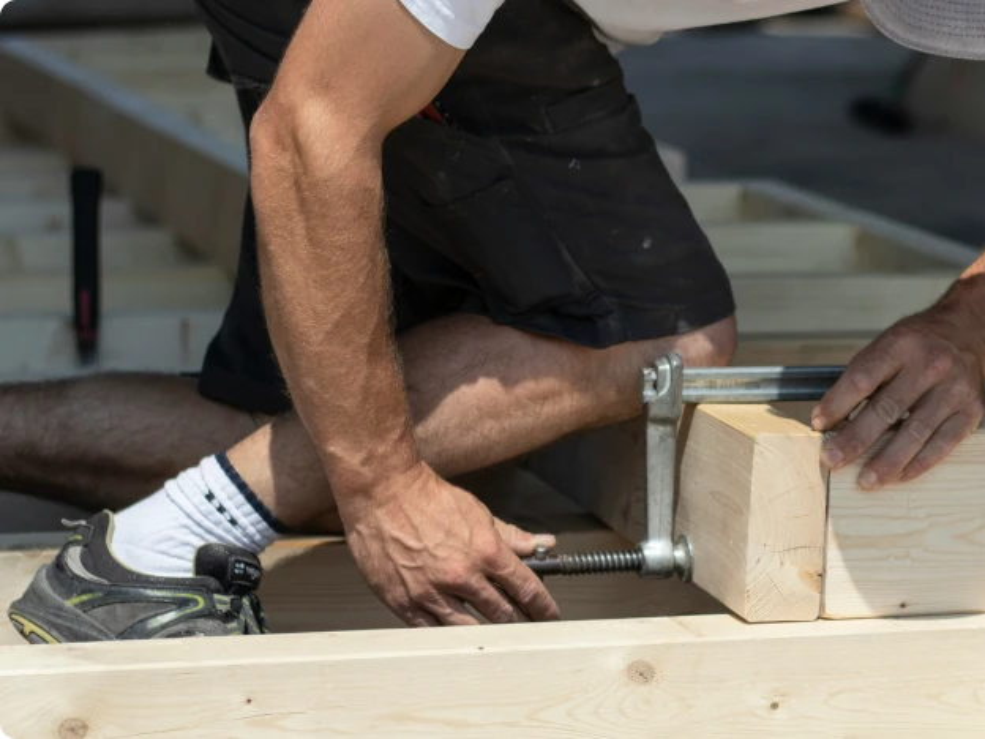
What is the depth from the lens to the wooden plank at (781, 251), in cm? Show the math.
Edge pixels: (712, 247), (856, 247)
Actual size across the view ≈ 34.4 cm
Size in the image = 856 - 712 = 144 px
Focal length ≈ 3390 px
Depth = focal length × actual size / size in the image = 3390 × 34.4 / 144 = 809.8 cm
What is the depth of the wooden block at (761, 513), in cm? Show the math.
Edge pixels: (751, 405), (751, 623)
Actual size across the view ≈ 24.7 cm
Size in the image = 623 - 405 = 218 px
Depth = focal length × actual size / size in the image = 3390 × 24.7 / 218 = 384.1 cm
